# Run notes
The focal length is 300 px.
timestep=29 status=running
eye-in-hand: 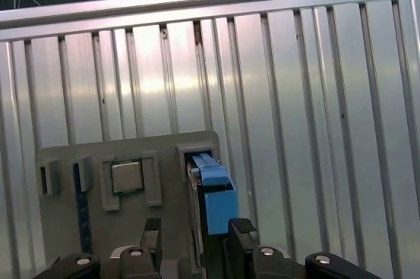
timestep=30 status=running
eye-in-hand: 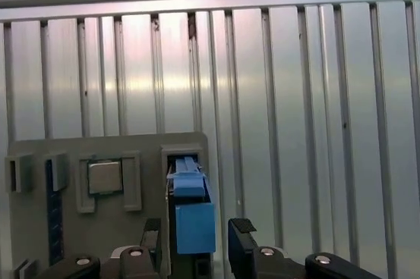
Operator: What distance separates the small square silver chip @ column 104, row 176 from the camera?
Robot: Estimated at 30.2 cm.
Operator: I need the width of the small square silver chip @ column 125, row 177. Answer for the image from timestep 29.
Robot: 3.2 cm wide.
